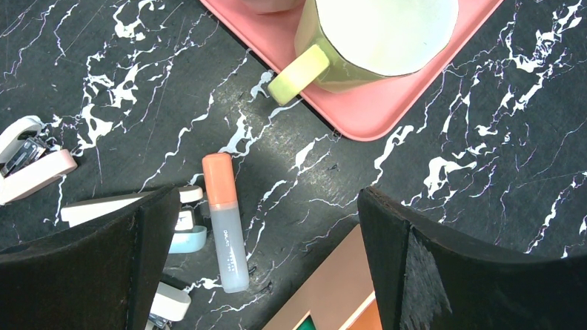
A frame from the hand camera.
Q: Dragging the white stapler to the right in the image: away from the centre or toward the centre?
A: away from the centre
B: toward the centre
A: B
Q: When the white stapler is dragged toward the photo's centre, which side of it trails, left or right?
A: left
B: right
A: A
